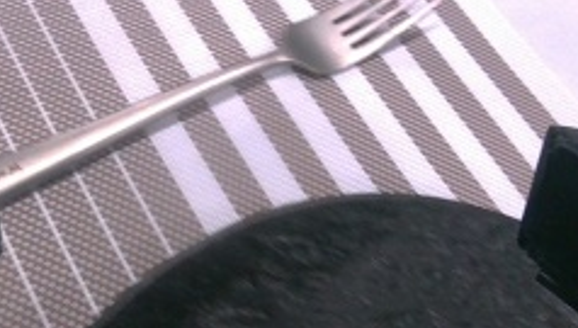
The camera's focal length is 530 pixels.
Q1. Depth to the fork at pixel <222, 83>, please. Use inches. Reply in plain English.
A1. The estimated depth of the fork at pixel <222, 83> from the camera is 6.8 inches.

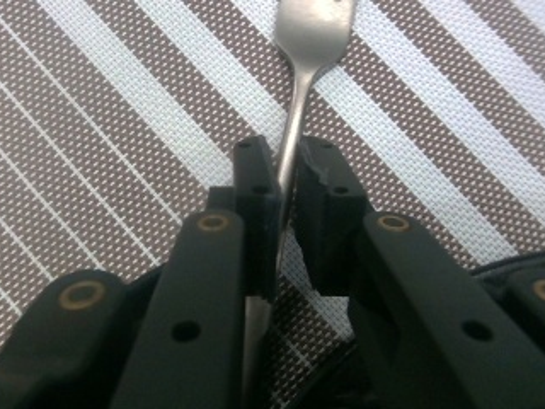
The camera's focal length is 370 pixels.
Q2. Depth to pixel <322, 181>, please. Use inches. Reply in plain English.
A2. The estimated depth of pixel <322, 181> from the camera is 3.2 inches.

